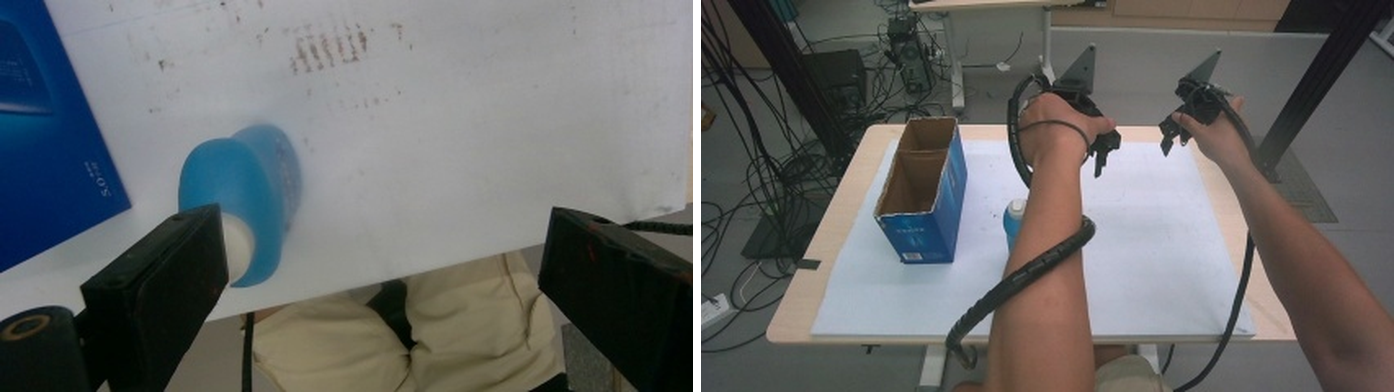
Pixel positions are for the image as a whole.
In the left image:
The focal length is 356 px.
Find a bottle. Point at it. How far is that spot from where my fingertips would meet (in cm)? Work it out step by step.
Where the fingertips would meet: at (376, 219), depth ≈ 11.4 cm
Bottle: at (246, 192), depth ≈ 18.1 cm
Forward = object depth - fingertip depth = 18.1 - 11.4 = 6.7 cm
Right of the fingertips ≈ -6.1 cm
Down from the fingertips ≈ -1.0 cm
Total distance = √(forward² + right² + down²) = √(6.7² + (-6.1)² + (-1.0)²) = 9.1 cm
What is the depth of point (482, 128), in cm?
34.2
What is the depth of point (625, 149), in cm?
35.6
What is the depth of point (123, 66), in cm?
30.5
